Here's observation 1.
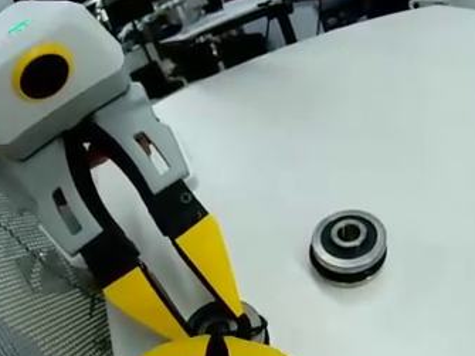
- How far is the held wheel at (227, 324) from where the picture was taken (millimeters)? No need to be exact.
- I'd estimate 131 millimetres.
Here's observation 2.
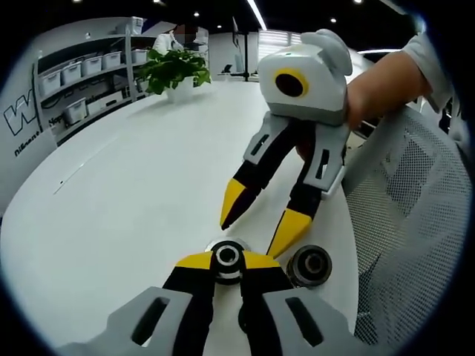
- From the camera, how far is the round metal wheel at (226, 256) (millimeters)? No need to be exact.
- I'd say 126 millimetres.
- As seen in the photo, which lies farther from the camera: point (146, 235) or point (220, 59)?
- Point (220, 59) is the farther one.
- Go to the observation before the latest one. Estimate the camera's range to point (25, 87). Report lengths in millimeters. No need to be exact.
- Approximately 100 millimetres.
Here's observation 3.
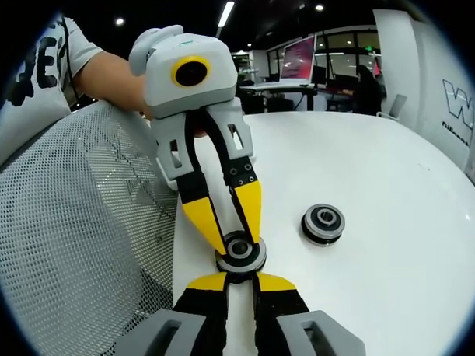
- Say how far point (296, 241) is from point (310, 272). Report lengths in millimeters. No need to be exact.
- About 35 millimetres.
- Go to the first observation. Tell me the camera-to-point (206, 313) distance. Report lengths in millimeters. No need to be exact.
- That's 139 millimetres.
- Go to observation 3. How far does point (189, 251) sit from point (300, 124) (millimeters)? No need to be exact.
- Just about 428 millimetres.
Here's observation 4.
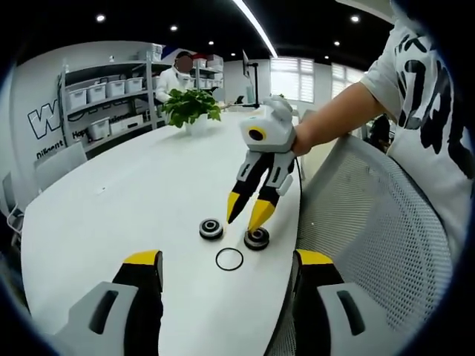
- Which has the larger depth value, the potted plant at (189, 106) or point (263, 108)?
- Farther: the potted plant at (189, 106)
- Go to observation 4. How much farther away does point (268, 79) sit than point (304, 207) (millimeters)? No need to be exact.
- That's about 4058 millimetres.
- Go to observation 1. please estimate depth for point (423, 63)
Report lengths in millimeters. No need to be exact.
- Depth: 360 millimetres.
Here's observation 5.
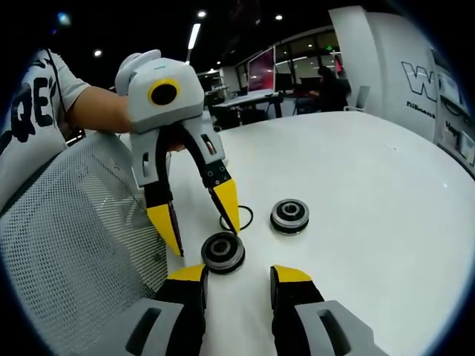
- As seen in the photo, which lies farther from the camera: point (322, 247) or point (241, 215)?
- Point (241, 215) is the more distant one.
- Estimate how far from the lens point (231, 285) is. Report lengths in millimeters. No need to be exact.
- It's 124 millimetres away.
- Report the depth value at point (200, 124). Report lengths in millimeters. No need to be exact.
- Around 154 millimetres.
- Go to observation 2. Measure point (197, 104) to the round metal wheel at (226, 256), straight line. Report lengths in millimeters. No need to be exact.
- Best guess: 638 millimetres.
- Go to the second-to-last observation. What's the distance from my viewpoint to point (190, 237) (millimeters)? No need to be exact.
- 269 millimetres.
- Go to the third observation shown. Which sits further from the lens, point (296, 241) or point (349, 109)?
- That's point (349, 109).
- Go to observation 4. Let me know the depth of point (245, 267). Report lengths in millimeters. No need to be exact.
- I'd say 217 millimetres.
